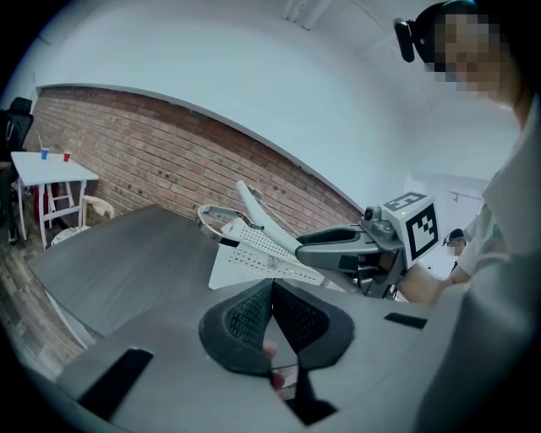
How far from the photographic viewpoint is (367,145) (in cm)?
92.7

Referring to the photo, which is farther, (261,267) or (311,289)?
(261,267)

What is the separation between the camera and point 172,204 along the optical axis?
74.5cm

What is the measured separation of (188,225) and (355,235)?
0.820 meters

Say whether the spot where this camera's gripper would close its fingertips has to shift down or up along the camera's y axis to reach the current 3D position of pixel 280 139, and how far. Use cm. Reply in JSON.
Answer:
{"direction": "up", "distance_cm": 53.6}

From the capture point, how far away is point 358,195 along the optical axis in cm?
103.0

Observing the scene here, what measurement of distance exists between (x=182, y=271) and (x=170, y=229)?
30.3 centimetres

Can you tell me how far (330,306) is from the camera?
0.184 feet

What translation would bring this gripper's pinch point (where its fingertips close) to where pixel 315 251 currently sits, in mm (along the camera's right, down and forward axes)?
(47, -10, 39)

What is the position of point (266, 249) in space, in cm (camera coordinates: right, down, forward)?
(-2.0, 16.0, 58.8)

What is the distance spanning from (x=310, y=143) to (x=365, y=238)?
0.846 m

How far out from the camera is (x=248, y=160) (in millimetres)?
832

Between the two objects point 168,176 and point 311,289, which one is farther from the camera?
point 168,176

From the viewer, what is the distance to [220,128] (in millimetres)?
723

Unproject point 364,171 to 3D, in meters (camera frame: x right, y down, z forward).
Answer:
(0.859, -0.411, 0.984)

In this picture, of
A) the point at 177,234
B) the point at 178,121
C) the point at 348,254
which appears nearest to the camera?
the point at 348,254

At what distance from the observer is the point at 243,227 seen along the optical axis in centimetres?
57.3

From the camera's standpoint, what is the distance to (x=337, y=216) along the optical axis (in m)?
1.182

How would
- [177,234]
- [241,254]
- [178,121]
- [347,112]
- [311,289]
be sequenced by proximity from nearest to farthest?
[311,289] → [241,254] → [177,234] → [178,121] → [347,112]

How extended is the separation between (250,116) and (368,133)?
108.0 centimetres

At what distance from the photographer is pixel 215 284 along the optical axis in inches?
14.26

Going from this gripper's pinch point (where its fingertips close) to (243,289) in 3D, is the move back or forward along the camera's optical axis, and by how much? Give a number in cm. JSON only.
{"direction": "back", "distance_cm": 2.9}

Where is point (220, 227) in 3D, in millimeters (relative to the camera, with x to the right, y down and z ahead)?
(-365, 80, 878)

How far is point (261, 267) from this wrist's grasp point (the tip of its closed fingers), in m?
0.257

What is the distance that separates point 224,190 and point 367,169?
125.2cm

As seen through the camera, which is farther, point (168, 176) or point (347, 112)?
point (347, 112)
